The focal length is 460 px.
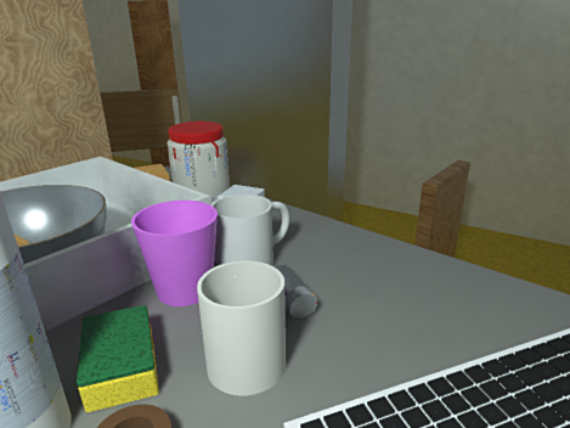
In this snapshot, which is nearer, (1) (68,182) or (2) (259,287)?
(2) (259,287)

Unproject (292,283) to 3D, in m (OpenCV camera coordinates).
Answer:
(0.008, 0.074, 0.483)

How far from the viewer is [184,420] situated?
0.366 meters

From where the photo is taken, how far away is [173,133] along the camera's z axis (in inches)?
25.63

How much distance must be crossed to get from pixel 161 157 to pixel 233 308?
7.489 feet

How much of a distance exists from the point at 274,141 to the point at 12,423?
160.5 centimetres

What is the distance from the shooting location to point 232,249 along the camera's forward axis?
53.0 cm

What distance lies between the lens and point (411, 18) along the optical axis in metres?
2.519

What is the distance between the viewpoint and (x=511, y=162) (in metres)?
2.525

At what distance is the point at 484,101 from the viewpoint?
2483 millimetres

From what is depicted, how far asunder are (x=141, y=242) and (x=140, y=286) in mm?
92

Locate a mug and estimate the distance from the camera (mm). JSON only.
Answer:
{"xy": [243, 331], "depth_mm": 359}

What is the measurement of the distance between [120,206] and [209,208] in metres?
0.288

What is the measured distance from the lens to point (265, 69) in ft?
5.763

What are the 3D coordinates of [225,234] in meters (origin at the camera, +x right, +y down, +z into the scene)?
(-0.067, 0.023, 0.524)

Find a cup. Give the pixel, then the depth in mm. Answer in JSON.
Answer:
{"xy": [176, 252], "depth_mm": 466}

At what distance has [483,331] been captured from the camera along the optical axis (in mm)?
456
